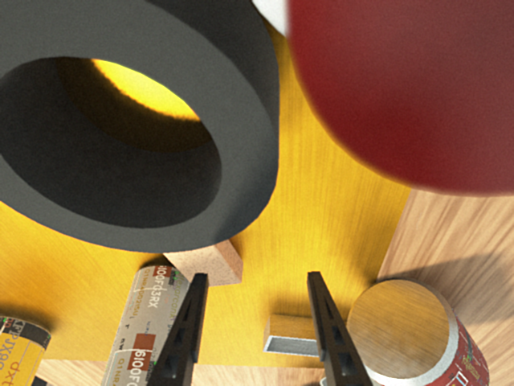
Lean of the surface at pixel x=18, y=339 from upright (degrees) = 0°
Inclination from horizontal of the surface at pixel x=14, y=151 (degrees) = 90°
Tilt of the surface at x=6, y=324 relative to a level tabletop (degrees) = 90°
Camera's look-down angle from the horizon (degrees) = 42°
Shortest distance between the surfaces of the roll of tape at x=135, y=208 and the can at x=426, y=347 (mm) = 151 millimeters
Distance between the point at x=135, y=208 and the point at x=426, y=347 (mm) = 193 millimeters
